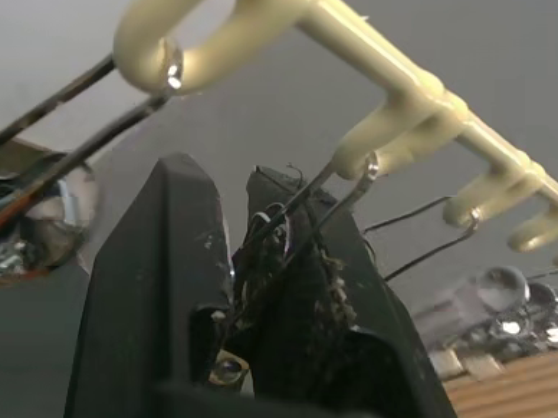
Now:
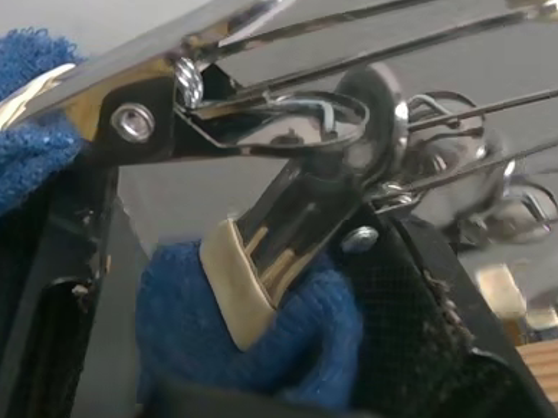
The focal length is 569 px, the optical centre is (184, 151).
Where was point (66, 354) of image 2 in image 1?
on the gripper
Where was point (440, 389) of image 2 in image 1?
on the gripper
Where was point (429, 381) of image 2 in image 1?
on the gripper
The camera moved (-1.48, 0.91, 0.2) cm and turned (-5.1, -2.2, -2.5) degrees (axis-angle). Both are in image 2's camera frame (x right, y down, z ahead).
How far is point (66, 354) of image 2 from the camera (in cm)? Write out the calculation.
Match in image 1: it moves with the camera, so can't triangulate
Depth by eye ≈ 6.2 cm
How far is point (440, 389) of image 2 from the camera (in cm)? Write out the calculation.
Match in image 1: it moves with the camera, so can't triangulate
Depth by eye ≈ 6.3 cm
